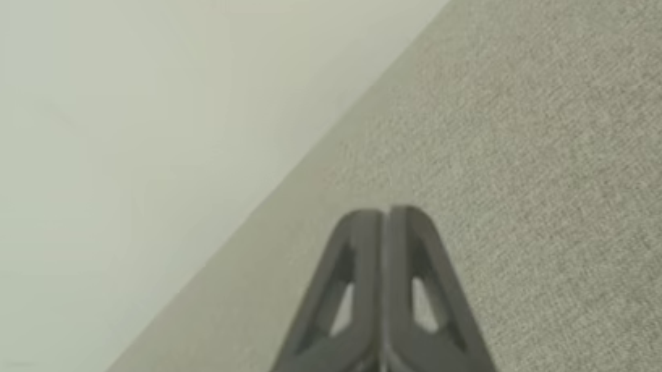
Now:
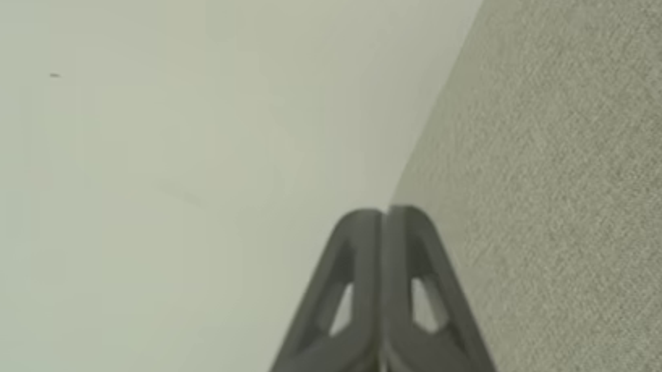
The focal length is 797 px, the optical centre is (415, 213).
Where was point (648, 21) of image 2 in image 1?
[588, 91]
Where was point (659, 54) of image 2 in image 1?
[591, 122]
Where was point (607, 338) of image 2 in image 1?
hidden
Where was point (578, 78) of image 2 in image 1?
[509, 122]
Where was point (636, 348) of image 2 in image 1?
out of view
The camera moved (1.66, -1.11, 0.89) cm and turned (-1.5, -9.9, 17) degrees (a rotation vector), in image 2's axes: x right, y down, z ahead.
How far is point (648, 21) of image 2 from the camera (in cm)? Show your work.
Same point in image 1: (588, 91)
Lens distortion: small
Without the rotation = (588, 91) rotated by (1.5, 9.9, -17) degrees = (689, -6)
Disparity in x = 689 − 648 = 41 px
Pixels from centre = 689 − 415 = 274 px
Depth = (focal length × move right − pixels from centre × move ahead) ÷ disparity = (797 × 1.66 − 274 × 0.89) ÷ 41 = (1323.02 − 243.86) ÷ 41 = 1079.16 ÷ 41 = 26.3 cm
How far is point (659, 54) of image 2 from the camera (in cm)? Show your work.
Same point in image 1: (591, 122)
Lens distortion: small
Without the rotation = (591, 122) rotated by (1.5, 9.9, -17) degrees = (701, 24)
Disparity in x = 701 − 659 = 42 px
Pixels from centre = 701 − 415 = 286 px
Depth = (focal length × move right − pixels from centre × move ahead) ÷ disparity = (797 × 1.66 − 286 × 0.89) ÷ 42 = (1323.02 − 254.54) ÷ 42 = 1068.48 ÷ 42 = 25.4 cm
